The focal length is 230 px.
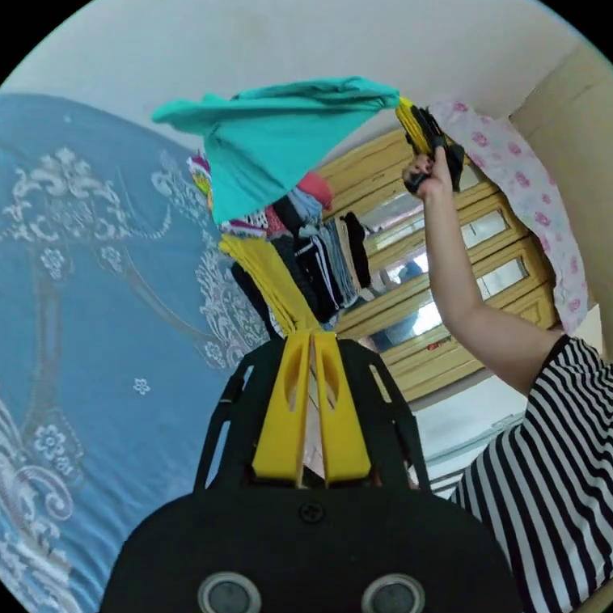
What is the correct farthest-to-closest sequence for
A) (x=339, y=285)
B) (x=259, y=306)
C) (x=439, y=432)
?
(x=439, y=432) → (x=339, y=285) → (x=259, y=306)

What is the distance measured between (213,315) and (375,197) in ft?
5.82

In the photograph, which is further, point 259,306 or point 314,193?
point 314,193

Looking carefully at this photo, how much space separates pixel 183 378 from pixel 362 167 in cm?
211.3

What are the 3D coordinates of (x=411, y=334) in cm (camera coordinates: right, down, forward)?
(98.5, 24.0, 200.0)

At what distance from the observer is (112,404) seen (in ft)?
0.93

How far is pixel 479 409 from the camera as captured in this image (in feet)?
5.51

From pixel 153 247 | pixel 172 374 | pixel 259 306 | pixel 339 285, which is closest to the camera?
pixel 172 374

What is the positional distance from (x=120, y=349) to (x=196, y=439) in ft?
0.80

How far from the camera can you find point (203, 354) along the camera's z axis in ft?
1.81

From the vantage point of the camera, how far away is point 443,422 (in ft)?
5.96

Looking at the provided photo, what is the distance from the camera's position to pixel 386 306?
6.555 feet

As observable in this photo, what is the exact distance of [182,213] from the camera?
75.7 centimetres

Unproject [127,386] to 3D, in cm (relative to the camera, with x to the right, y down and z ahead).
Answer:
(-33.7, 13.4, 33.1)

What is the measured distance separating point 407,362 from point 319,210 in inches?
60.74

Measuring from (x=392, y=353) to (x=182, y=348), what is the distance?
1918mm

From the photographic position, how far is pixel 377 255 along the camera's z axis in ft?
6.51

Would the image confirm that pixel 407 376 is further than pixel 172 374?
Yes

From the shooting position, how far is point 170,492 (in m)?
0.27

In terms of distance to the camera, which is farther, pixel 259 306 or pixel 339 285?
pixel 339 285

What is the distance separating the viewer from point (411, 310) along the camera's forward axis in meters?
1.94

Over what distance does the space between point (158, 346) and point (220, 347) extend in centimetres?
19.8

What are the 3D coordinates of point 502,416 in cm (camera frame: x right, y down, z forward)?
(199.6, 102.8, 158.6)
